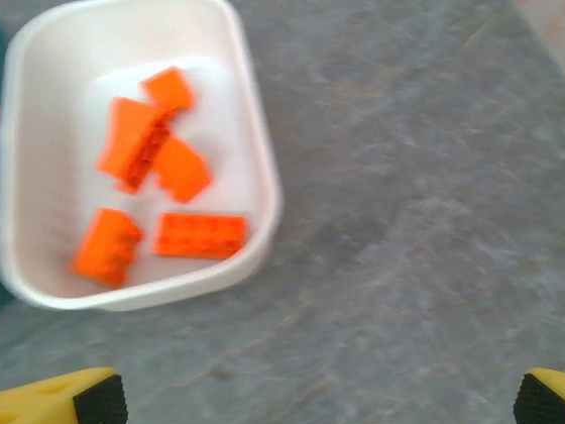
You point straight at the white tray @ (x=83, y=55) after moving eight inches to the left and three inches up.
The white tray @ (x=83, y=55) lies ahead of the gripper tips, along the gripper axis, by eleven inches.
Along the tool axis, the orange lego @ (x=186, y=234) sits beyond the tool tip by seven inches.
The orange lego @ (x=186, y=234) is positioned to the gripper's left.
